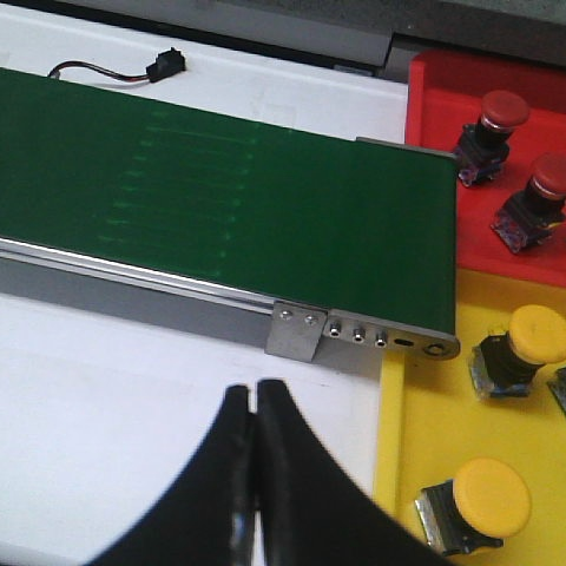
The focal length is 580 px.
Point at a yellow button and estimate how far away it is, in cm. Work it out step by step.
Position in the image: (492, 494)
Edge pixels: (467, 522), (517, 472)
Apparent size = √((517 - 467)² + (522 - 472)²) = 71 px
Real size ≈ 3.6 cm
Depth = focal length × real size / apparent size = 580 × 3.6 / 71 = 29.4 cm
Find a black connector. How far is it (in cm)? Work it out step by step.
Position in the image: (169, 64)
Edge pixels: (146, 73), (183, 57)
Apparent size = √((183 - 146)² + (73 - 57)²) = 40 px
Real size ≈ 3.9 cm
Depth = focal length × real size / apparent size = 580 × 3.9 / 40 = 56.5 cm
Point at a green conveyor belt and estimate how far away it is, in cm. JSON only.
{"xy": [280, 212], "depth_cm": 38.9}
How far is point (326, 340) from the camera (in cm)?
41.7
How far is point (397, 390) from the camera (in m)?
0.367
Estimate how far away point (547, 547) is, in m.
0.348
